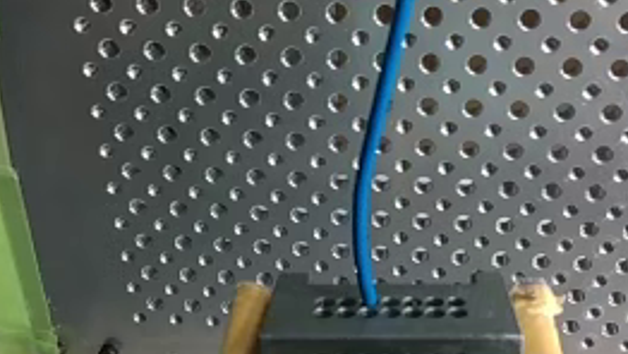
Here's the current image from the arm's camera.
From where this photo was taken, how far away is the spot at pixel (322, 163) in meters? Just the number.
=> 0.341
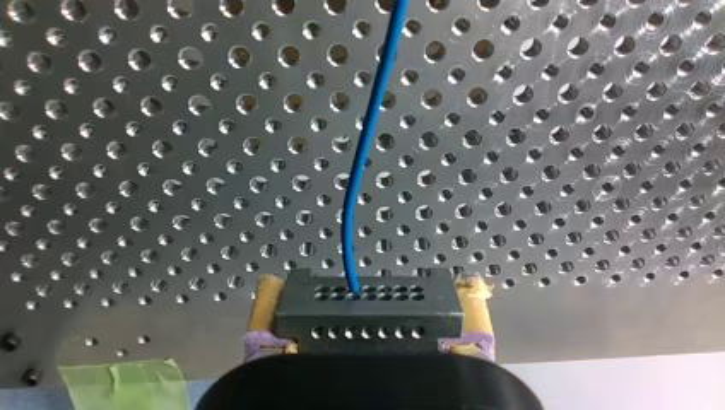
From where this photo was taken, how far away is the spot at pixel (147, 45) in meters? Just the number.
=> 0.206
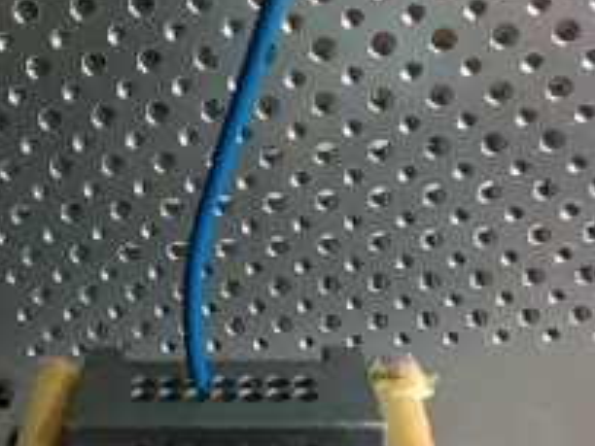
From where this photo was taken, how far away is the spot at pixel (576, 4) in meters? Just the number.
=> 0.300
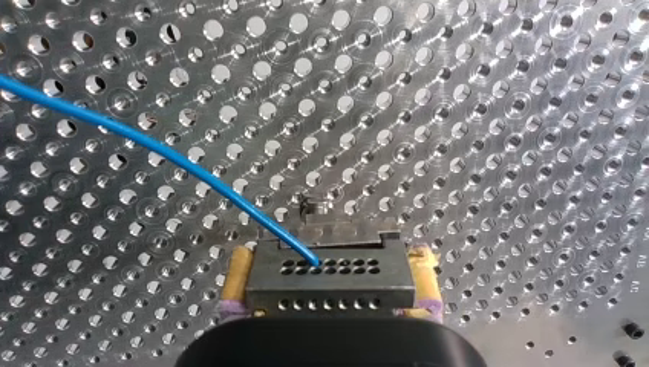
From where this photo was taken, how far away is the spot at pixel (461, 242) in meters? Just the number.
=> 0.281
